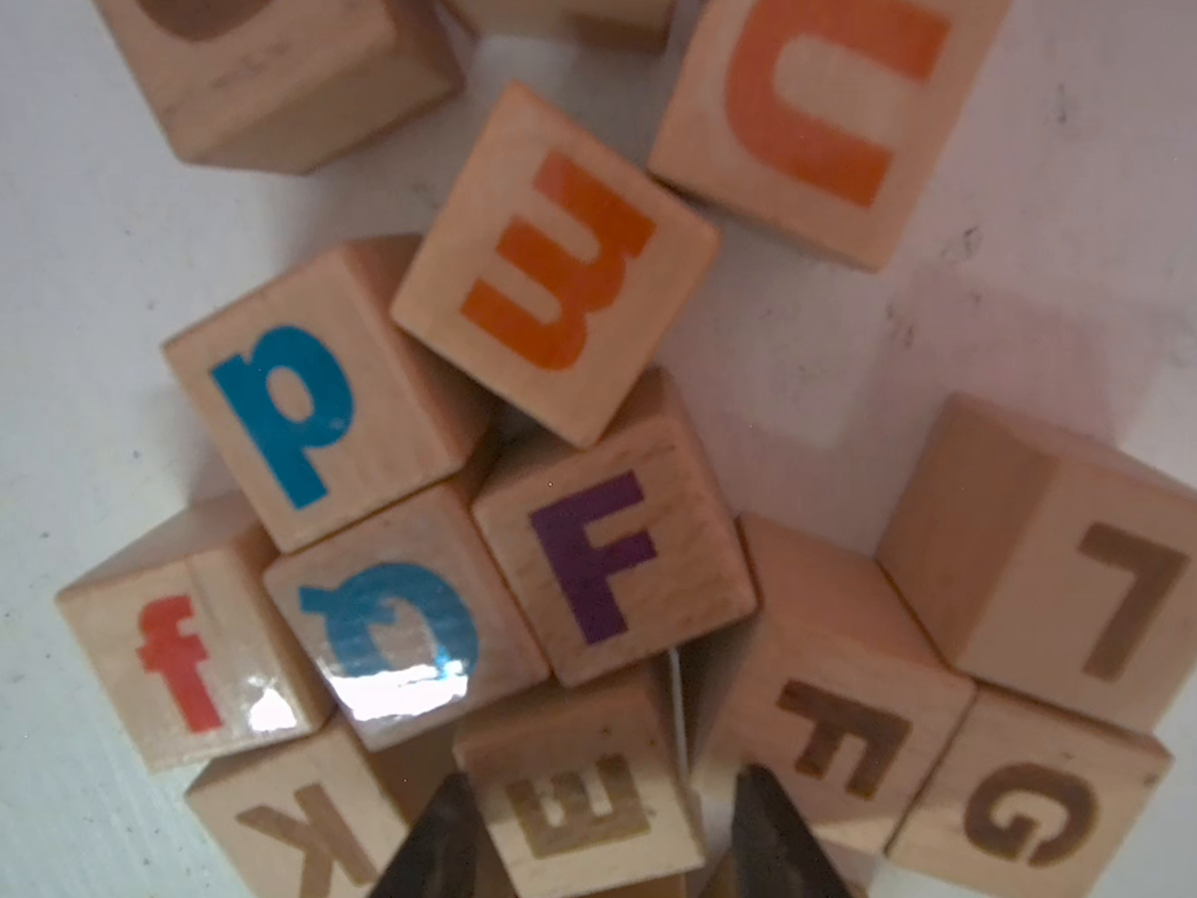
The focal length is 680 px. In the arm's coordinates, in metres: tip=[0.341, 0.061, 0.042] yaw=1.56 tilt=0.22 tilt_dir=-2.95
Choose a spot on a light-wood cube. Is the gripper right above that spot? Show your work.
Light-wood cube: at (849, 23)
Going straight down, the gripper lands at: (621, 795)
Error right in the picture ≈ 0.023 m
Error up in the picture ≈ 0.092 m
Picture right, in the arm's axes = (cos(yaw), sin(yaw)) = (cos(1.56), sin(1.56)) = (0.011, 1.000)
Picture up, in the arm's axes = (-sin(yaw), cos(yaw)) = (-1.000, 0.011)
Move = error right * picture right + error up * picture up = 0.023 * (0.011, 1.000) + 0.092 * (-1.000, 0.011) = (-0.092, 0.024) m
Goal = tip + move = (0.341, 0.061) + (-0.092, 0.024) = (0.249, 0.085) m
Distance to move = sqrt((-0.092)^2 + 0.024^2) = 0.095 m
Lined up (within 0.02 m)? 0.095 >= 0.02, so no
